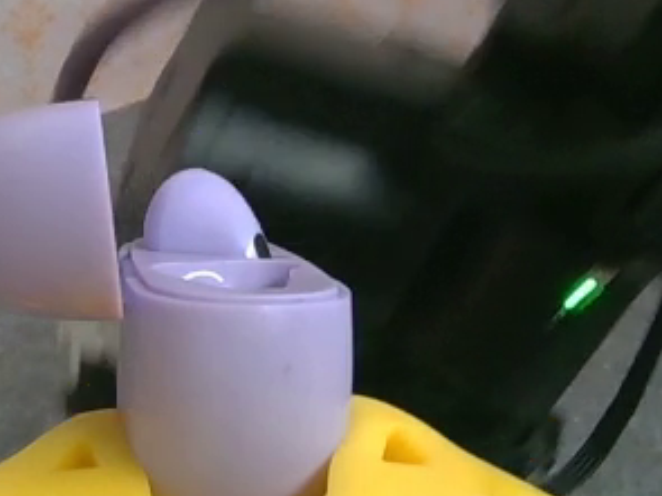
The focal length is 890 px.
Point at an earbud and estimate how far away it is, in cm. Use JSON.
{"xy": [200, 214], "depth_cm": 9.8}
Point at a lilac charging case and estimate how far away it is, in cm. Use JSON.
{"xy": [236, 348], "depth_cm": 7.1}
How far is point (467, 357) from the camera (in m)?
0.205
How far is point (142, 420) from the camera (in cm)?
7.5
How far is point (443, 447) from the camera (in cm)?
7.8
